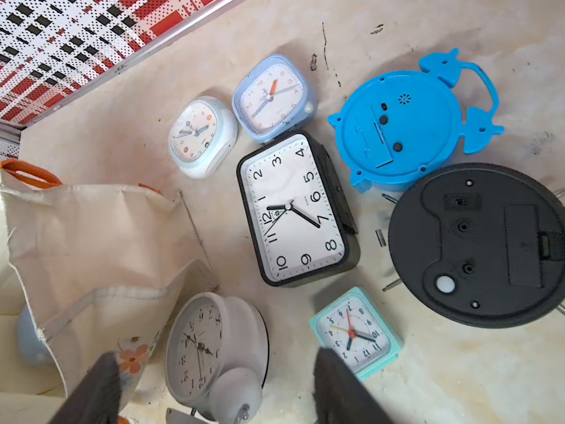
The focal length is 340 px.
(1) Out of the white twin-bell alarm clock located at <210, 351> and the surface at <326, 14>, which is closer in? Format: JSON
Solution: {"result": "white twin-bell alarm clock located at <210, 351>"}
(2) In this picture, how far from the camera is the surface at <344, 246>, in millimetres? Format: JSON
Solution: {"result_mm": 348}
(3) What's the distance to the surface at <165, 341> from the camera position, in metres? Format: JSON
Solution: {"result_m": 0.457}
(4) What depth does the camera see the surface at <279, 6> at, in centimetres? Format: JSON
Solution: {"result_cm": 47.5}
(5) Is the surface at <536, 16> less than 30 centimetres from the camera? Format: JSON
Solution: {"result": false}
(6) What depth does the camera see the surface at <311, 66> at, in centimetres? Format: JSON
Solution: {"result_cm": 43.9}
